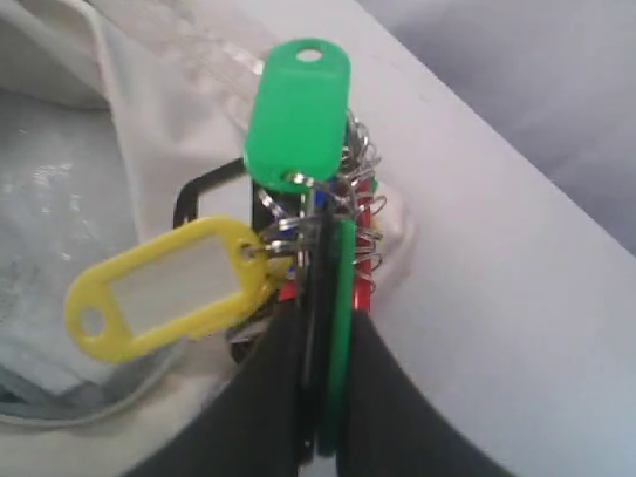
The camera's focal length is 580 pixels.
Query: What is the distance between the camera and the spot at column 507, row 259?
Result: 59.0cm.
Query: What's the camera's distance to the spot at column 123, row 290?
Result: 13.3cm.
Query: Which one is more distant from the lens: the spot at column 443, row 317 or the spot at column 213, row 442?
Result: The spot at column 443, row 317.
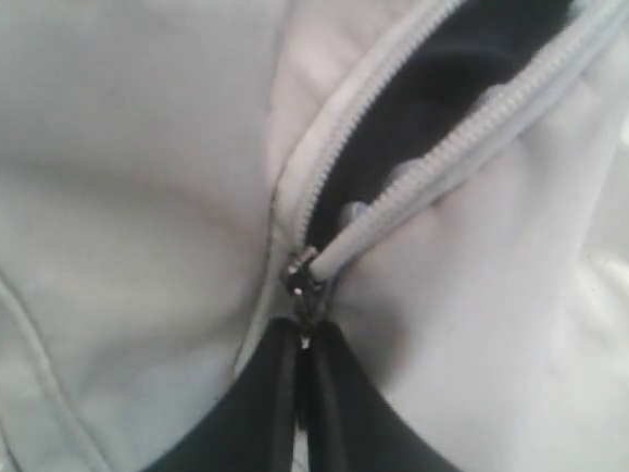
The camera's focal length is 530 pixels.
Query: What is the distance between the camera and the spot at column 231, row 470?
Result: 6.5cm.
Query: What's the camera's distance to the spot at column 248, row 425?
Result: 7.7cm.
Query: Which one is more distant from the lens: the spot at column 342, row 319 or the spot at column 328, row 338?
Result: The spot at column 342, row 319.
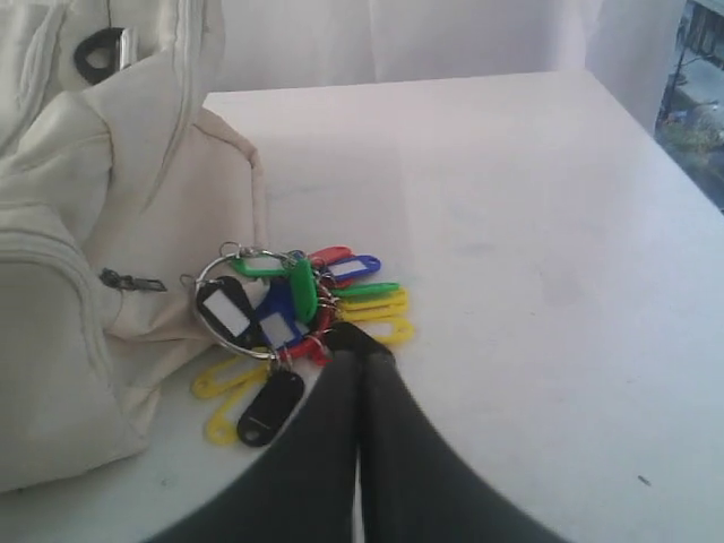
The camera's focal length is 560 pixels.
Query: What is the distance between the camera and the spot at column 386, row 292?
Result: 37.3cm.
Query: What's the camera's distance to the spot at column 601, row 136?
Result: 53.5cm.
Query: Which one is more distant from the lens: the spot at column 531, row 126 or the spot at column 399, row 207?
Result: The spot at column 531, row 126.
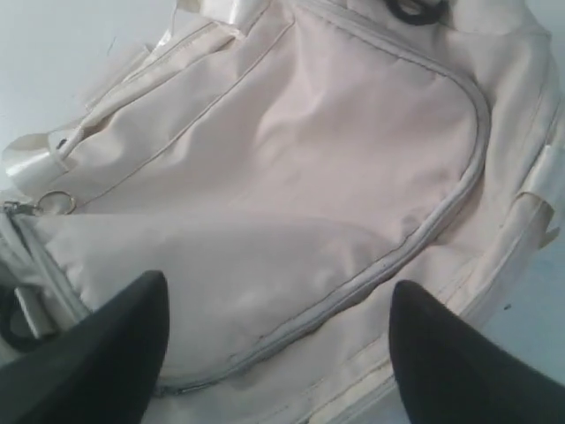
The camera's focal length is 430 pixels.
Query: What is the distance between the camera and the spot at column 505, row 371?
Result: 7.7cm.
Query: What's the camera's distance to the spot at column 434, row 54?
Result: 29.7cm.
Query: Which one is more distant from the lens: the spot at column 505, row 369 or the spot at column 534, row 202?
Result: The spot at column 534, row 202.
